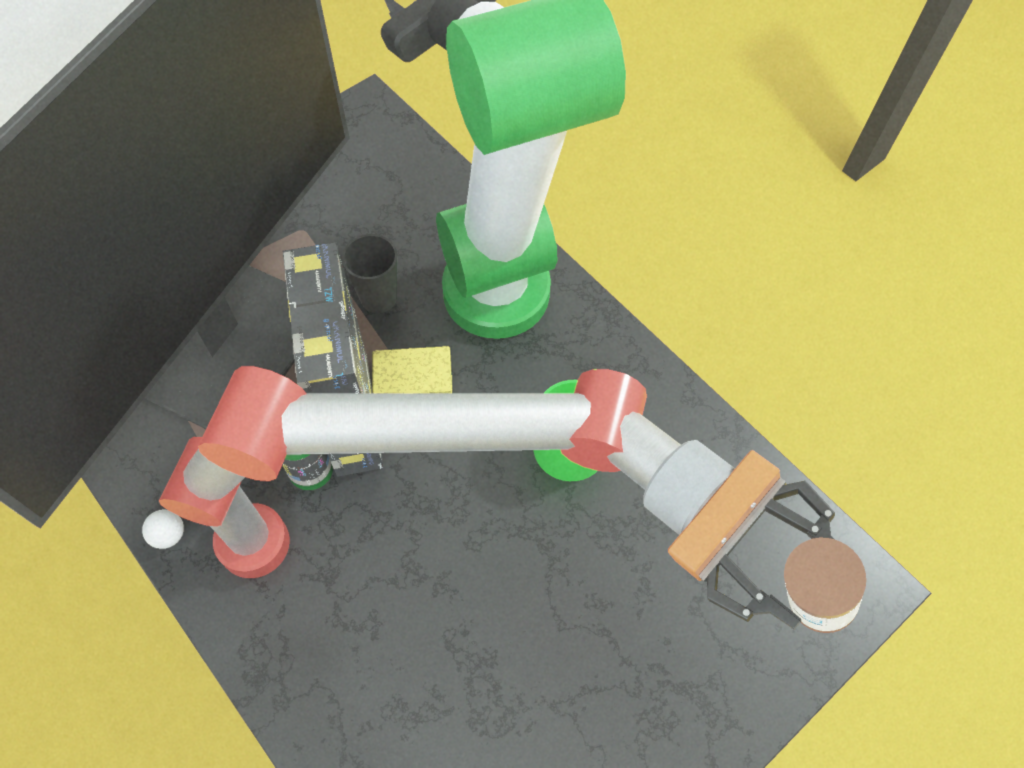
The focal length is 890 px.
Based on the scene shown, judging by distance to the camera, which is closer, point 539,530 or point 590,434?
point 590,434

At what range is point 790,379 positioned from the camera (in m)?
2.151

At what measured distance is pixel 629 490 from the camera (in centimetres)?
103.9

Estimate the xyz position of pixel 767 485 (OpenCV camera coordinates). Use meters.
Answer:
(0.188, 0.075, 0.654)

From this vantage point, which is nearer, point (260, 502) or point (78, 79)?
point (78, 79)

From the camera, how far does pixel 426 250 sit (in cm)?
119.7

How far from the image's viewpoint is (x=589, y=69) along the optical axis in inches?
27.06

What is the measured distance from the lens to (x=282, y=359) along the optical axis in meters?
1.104

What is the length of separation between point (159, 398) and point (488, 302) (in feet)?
1.369

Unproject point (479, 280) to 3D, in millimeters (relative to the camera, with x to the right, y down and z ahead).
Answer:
(-38, -120, 1027)

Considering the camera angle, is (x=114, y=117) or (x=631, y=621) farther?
(x=631, y=621)

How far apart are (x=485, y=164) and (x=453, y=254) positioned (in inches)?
8.66

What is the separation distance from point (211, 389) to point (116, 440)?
12.4 cm

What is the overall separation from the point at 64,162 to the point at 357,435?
353 mm

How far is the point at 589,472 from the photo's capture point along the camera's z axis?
3.388 ft

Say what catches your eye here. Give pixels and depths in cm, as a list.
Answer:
- box [327,336]: 85.8 cm
- sponge [412,370]: 108.1 cm

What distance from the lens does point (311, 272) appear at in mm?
893

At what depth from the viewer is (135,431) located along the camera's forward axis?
106.7cm
